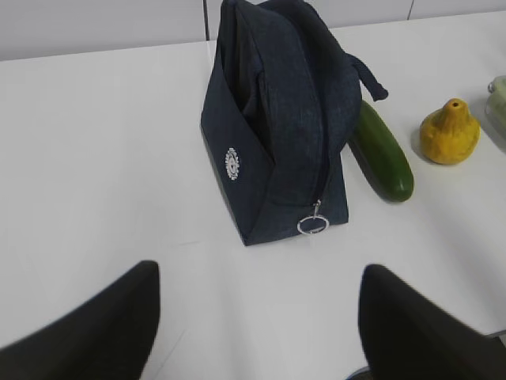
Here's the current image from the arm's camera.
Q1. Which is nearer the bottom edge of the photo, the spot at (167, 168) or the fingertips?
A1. The fingertips are closer to the bottom edge than the spot at (167, 168).

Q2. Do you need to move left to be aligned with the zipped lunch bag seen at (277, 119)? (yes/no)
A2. No

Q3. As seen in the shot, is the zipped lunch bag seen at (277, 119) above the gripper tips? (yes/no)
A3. Yes.

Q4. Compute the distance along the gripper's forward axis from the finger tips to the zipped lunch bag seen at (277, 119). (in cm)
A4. It's 19.1 centimetres.

